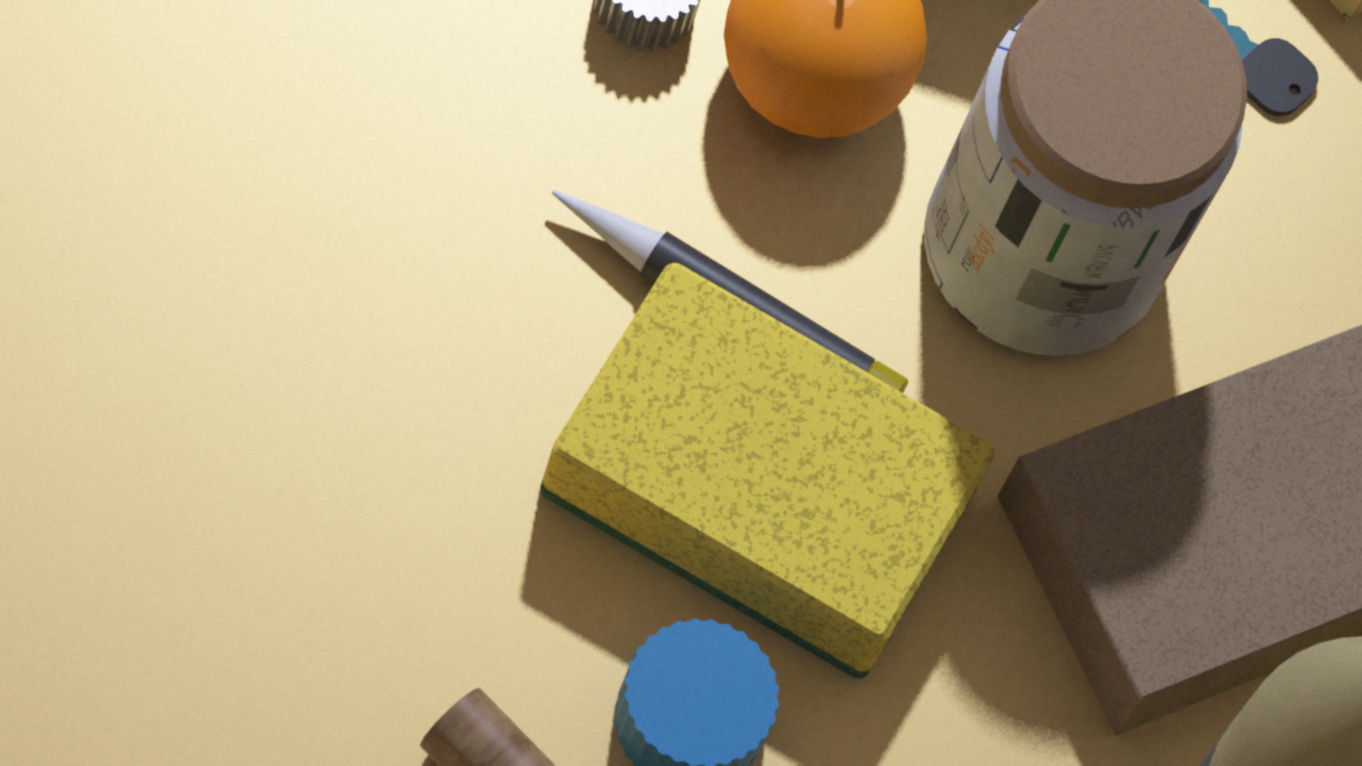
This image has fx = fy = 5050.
the cap near (697, 698) distance from viewpoint (meters):
1.49
distance camera to the jar near (1085, 169) (meters):
1.46
depth of the sponge near (765, 470) (meters):
1.51
camera-to-point (460, 423) distance (meters):
1.54
point (599, 139) depth value (meters):
1.58
